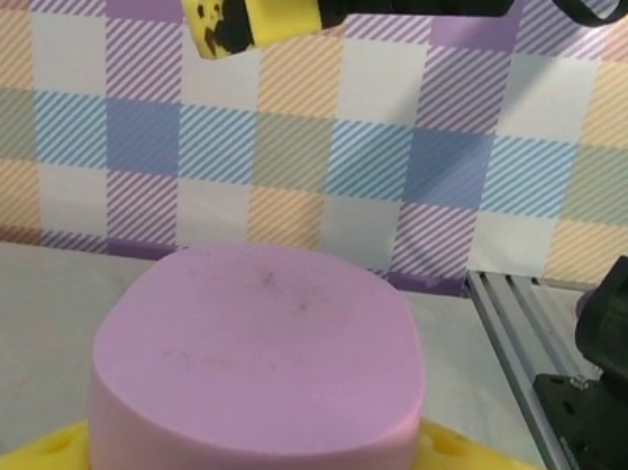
(1) Say the depth of the spot at column 167, row 205. Reply in plain English.
Solution: The depth is 0.735 m.
(2) For this image, determine the depth of the spot at column 333, row 313. Reply in plain English.
Solution: The depth is 0.075 m.
(3) Which has the larger depth value, the spot at column 11, row 333 or the spot at column 433, row 111? Reply in plain English.
Solution: The farther one is the spot at column 433, row 111.
(4) camera to the spot at column 564, row 174 distance pls
Reply in plain English.
Solution: That's 0.710 m.
(5) Hey, which is nearer the camera, the spot at column 575, row 417 or the spot at column 447, row 66? Reply in plain English.
Solution: The nearer one is the spot at column 575, row 417.
(6) What's the distance between the spot at column 333, row 313 and the spot at column 167, row 205? Reply in plain English.
Solution: 0.686 m or so.
(7) Could you work out the distance between the spot at column 575, row 417 and the spot at column 433, row 111? Reply in plain English.
Solution: Around 0.344 m.
